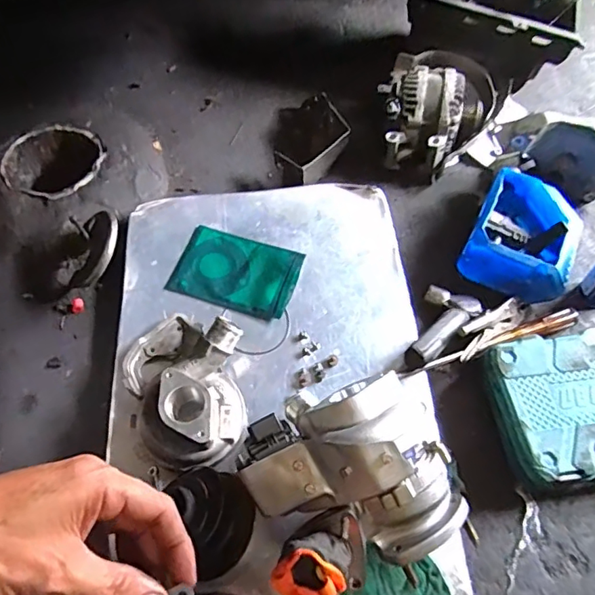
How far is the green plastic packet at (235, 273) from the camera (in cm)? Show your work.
Edges: (181, 255), (294, 290)
Actual span parallel to the image plane ~ 18.3 cm
Apparent span = sqrt((294 - 181)**2 + (290 - 255)**2) = 118 px
Focal length ~ 540 px
Depth = focal length * actual span / apparent span = 540 * 18.3 / 118 = 83.7 cm
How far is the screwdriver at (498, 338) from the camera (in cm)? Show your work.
Edges: (403, 373), (578, 316)
Actual span parallel to the image plane ~ 26.9 cm
Apparent span = sqrt((578 - 403)**2 + (373 - 316)**2) = 184 px
Depth = focal length * actual span / apparent span = 540 * 26.9 / 184 = 78.9 cm
